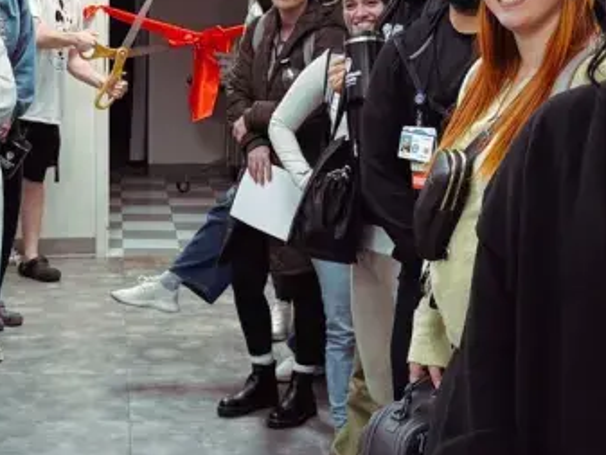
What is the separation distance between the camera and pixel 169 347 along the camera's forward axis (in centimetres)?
554

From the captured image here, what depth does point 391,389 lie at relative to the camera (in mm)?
3442

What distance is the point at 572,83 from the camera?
2.33 metres

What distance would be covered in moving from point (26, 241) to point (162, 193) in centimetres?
334

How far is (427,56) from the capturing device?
304 centimetres

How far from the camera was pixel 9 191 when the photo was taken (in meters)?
4.94

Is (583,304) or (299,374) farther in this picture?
(299,374)

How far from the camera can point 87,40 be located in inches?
236

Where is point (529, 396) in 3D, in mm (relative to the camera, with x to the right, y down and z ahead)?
(305, 229, 1980)

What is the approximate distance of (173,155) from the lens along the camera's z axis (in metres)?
11.2

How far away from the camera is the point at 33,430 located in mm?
4415

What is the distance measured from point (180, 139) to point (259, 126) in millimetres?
6849

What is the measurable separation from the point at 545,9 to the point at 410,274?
0.89m

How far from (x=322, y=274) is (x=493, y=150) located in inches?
65.9

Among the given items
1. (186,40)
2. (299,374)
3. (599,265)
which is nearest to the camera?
(599,265)

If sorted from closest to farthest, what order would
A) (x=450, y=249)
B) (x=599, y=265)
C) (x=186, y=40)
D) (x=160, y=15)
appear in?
(x=599, y=265)
(x=450, y=249)
(x=186, y=40)
(x=160, y=15)

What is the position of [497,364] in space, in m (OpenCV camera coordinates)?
(0.27, 0.19, 2.02)

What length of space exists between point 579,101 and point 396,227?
114 centimetres

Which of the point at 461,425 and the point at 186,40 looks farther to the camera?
the point at 186,40

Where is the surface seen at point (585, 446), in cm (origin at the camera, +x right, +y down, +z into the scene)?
(36, 28, 189)

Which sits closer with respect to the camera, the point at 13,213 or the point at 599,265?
the point at 599,265

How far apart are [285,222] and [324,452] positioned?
701mm

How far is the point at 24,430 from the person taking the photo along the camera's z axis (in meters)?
4.41
